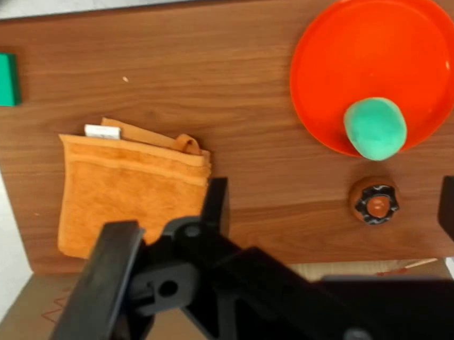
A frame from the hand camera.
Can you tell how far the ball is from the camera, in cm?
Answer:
40.2 centimetres
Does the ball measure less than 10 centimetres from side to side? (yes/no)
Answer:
Yes
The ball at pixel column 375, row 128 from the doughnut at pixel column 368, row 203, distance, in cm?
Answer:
11.6 centimetres
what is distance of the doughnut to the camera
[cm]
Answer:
47.7 centimetres
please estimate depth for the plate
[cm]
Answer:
43.0 centimetres
